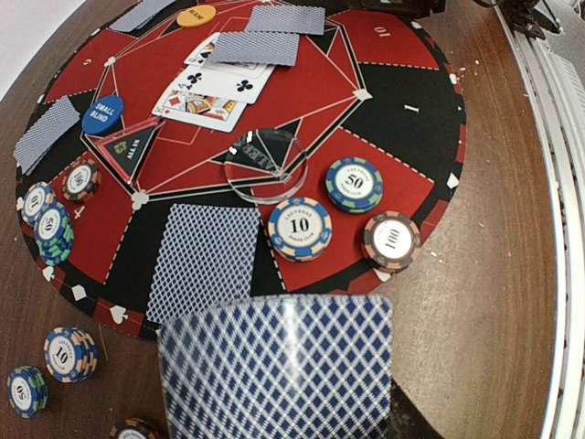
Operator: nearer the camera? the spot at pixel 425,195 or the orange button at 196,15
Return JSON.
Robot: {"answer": "spot at pixel 425,195"}
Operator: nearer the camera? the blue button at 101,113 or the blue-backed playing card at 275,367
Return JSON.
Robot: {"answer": "blue-backed playing card"}
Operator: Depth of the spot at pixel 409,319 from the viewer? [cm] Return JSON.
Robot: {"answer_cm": 18.9}
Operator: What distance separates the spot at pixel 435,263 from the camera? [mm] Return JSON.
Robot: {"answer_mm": 202}
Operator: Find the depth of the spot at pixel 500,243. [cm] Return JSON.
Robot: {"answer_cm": 20.6}
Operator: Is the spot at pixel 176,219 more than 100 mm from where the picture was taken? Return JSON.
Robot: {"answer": true}
